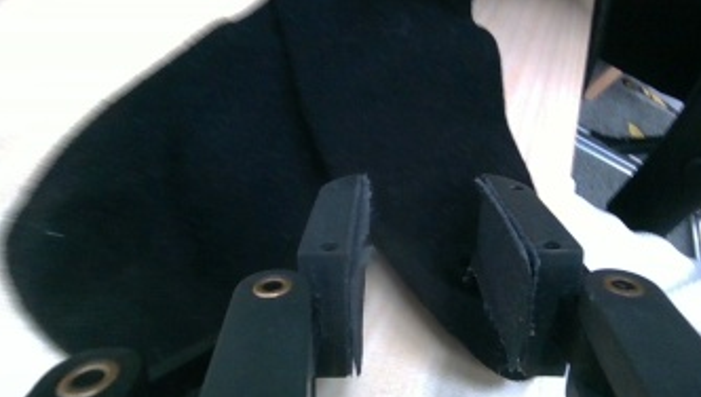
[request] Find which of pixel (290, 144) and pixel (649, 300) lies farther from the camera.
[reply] pixel (290, 144)
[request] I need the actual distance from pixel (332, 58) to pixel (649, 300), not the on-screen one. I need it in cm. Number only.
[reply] 13.5
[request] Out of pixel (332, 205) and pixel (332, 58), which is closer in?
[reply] pixel (332, 205)
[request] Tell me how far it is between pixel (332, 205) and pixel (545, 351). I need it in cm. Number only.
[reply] 4.7
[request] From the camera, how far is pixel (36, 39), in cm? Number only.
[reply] 14.2
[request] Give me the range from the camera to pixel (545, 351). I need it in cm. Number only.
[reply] 7.7
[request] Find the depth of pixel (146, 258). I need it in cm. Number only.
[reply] 9.9
